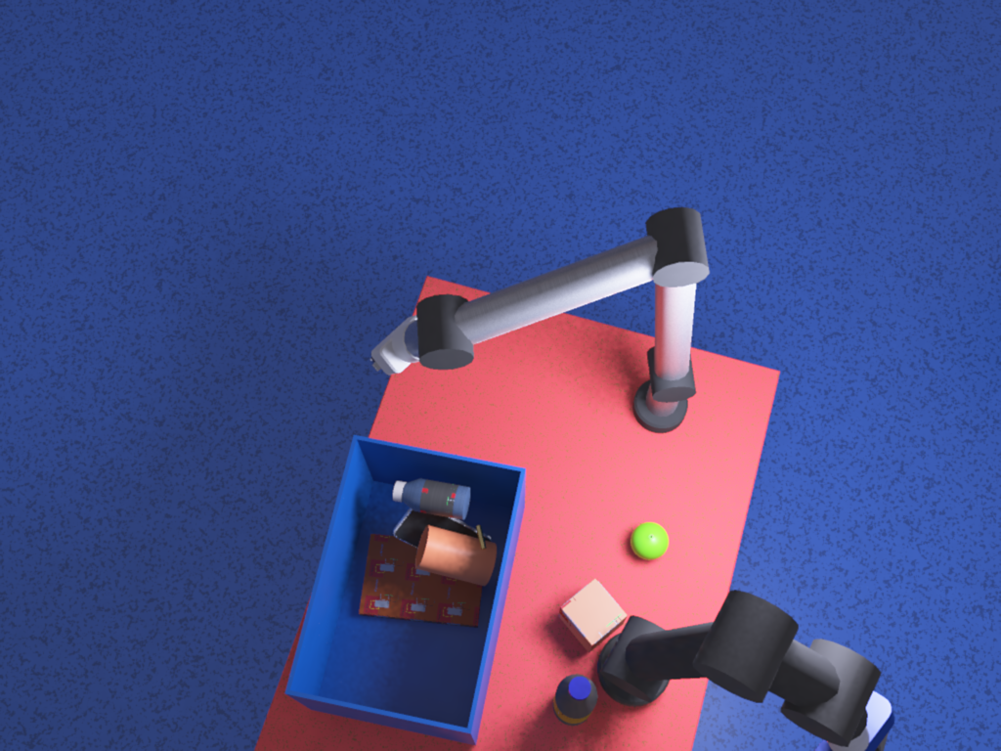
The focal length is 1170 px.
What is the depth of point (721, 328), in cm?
284.1
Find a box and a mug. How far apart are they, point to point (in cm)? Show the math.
Box: at (592, 615), depth ≈ 176.6 cm
Mug: at (456, 555), depth ≈ 173.4 cm
Difference in the image plane ≈ 22.7 cm
Depth difference = 176.6 − 173.4 = 3.2 cm
Distance = √(difference in the image plane² + depth difference²) = √(22.7² + 3.2²) = 22.9 cm
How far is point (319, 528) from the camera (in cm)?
267.0
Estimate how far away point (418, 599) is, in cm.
183.4
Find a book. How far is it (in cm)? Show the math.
Location: (413, 588)
Opposite edges: (365, 574), (480, 587)
Size in pixels = √((480 − 365)² + (587 − 574)²) = 116 px
Actual size ≈ 18.5 cm
Depth = focal length × actual size / size in pixels = 1170 × 18.5 / 116 = 186.6 cm
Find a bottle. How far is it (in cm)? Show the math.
Location: (434, 498)
Opposite edges: (394, 490), (468, 503)
Size in pixels = √((468 − 394)² + (503 − 490)²) = 75 px
Actual size ≈ 11.5 cm
Depth = focal length × actual size / size in pixels = 1170 × 11.5 / 75 = 179.4 cm
